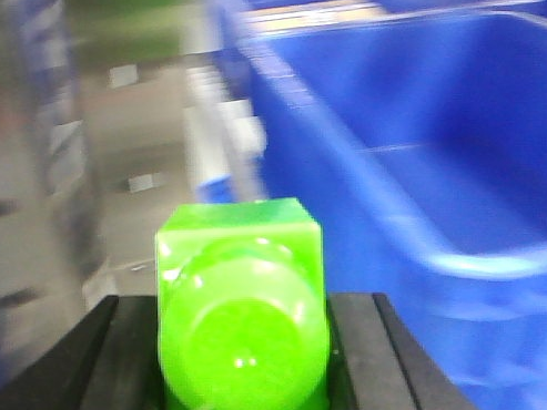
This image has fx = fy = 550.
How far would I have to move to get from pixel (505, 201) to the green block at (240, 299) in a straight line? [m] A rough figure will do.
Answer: 0.56 m
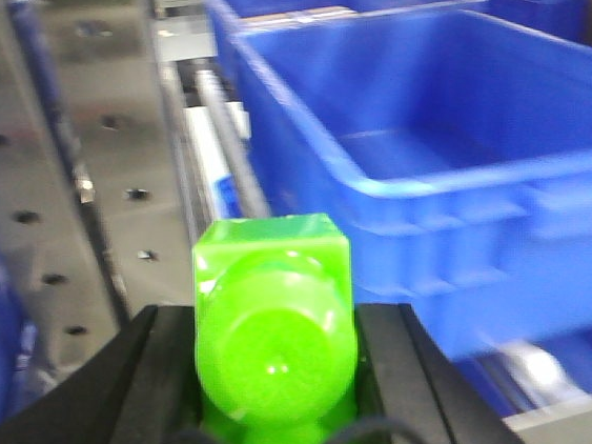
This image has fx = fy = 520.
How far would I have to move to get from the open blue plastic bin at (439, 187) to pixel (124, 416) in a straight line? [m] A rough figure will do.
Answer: 0.24 m
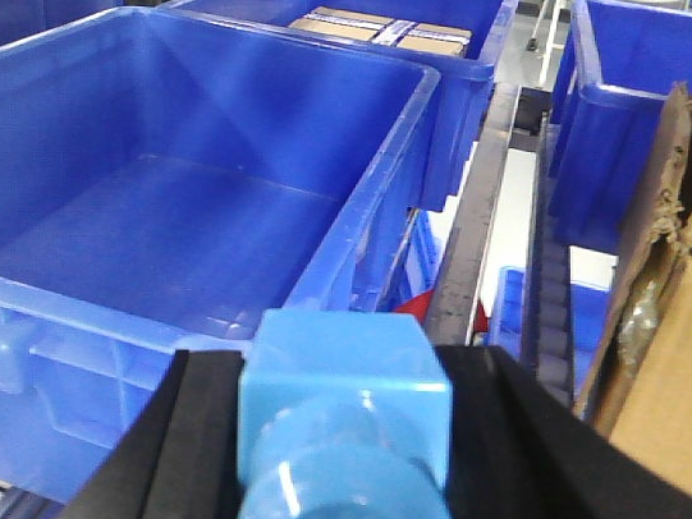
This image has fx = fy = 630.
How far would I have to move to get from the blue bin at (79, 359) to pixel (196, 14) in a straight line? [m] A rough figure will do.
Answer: 0.47 m
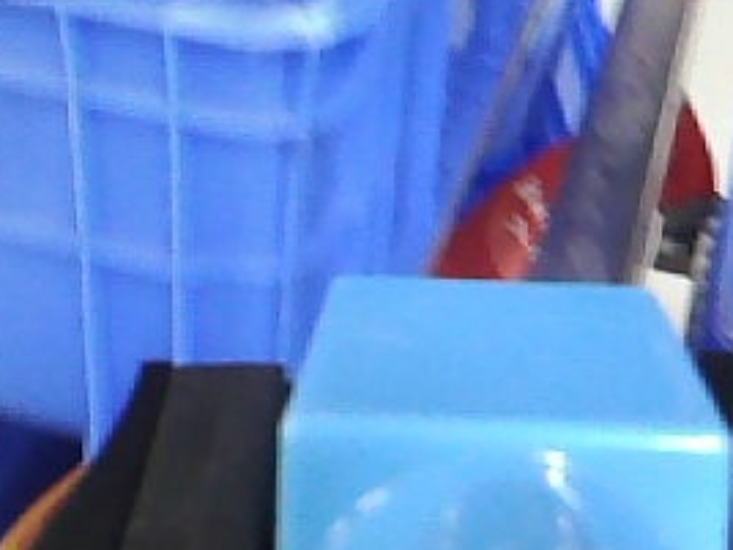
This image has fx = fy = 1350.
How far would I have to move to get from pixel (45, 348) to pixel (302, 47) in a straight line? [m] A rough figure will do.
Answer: 0.15 m
